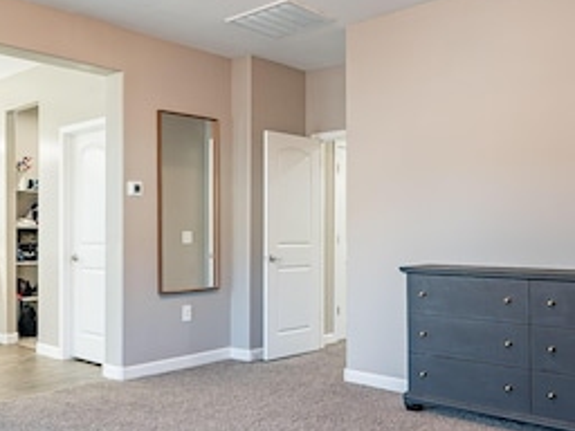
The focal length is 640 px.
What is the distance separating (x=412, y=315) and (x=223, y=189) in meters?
2.25

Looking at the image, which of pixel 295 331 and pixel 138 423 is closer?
pixel 138 423

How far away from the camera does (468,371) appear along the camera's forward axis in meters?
3.90

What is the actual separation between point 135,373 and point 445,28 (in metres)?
3.39

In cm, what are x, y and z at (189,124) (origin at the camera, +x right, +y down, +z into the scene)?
(-86, -77, 548)

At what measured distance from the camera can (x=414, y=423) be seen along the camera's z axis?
12.7 ft

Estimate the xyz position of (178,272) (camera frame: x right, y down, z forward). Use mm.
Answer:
(-934, 486, 5338)

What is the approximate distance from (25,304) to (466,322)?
4.78 meters

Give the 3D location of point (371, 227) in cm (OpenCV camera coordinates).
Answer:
(60, 10, 479)

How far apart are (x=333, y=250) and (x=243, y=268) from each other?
4.50 feet

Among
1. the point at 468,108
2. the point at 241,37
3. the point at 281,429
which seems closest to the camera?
the point at 281,429

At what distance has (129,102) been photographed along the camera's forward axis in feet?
16.3

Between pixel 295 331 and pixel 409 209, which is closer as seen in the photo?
pixel 409 209

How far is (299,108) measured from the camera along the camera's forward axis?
20.4 ft

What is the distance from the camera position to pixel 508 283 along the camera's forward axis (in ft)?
12.3

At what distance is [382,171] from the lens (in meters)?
4.75

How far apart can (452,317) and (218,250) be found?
2349mm

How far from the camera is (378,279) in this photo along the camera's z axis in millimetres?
4735

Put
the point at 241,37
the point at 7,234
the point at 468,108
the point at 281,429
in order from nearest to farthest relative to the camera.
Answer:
the point at 281,429 → the point at 468,108 → the point at 241,37 → the point at 7,234

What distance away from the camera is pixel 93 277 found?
557cm

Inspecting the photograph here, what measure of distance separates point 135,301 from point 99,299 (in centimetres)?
67

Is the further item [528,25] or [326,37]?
[326,37]

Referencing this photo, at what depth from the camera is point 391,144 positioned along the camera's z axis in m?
4.71
